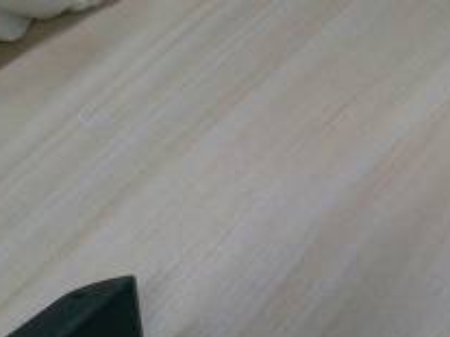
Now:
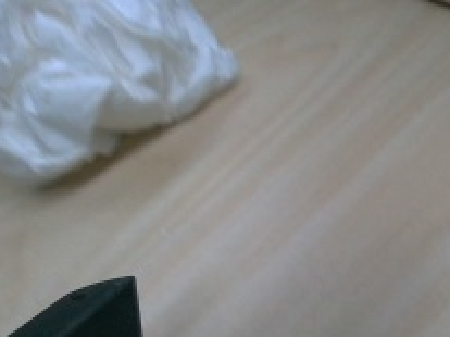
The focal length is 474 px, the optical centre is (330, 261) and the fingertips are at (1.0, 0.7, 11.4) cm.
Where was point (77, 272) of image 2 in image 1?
out of view
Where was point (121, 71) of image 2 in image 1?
out of view
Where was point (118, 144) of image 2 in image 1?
[27, 30]
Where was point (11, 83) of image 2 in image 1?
out of view
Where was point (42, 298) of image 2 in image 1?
out of view
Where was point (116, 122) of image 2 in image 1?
[18, 3]
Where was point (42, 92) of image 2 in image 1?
out of view
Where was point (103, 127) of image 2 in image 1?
[0, 6]
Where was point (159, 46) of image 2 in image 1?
out of view
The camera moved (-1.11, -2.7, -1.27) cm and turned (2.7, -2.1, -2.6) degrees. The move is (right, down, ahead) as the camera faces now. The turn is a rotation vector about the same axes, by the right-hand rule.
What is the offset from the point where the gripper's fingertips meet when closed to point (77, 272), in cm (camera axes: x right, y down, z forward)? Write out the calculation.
Same point in image 1: out of view, so can't triangulate
Depth by eye ≈ 14.1 cm
Right of the camera = (x − centre x) × depth / focal length = (77 − 330) × 14.1 / 474 = -7.5 cm
Down from the camera = (y − centre y) × depth / focal length = (272 − 261) × 14.1 / 474 = 0.3 cm
Offset = (right, down, depth) − fingertips = (-7.5, 0.3, 14.1) − (1.0, 0.7, 11.4) = (-8.5, -0.4, 2.7) cm
Is that point where the fingertips would close? no
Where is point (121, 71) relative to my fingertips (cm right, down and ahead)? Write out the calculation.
Same point in image 1: out of view, so can't triangulate
Depth by eye ≈ 13.7 cm
Right of the camera = (x − centre x) × depth / focal length = (121 − 330) × 13.7 / 474 = -6.0 cm
Down from the camera = (y − centre y) × depth / focal length = (71 − 261) × 13.7 / 474 = -5.5 cm
Offset = (right, down, depth) − fingertips = (-6.0, -5.5, 13.7) − (1.0, 0.7, 11.4) = (-7.0, -6.2, 2.3) cm
Is that point where the fingertips would close? no
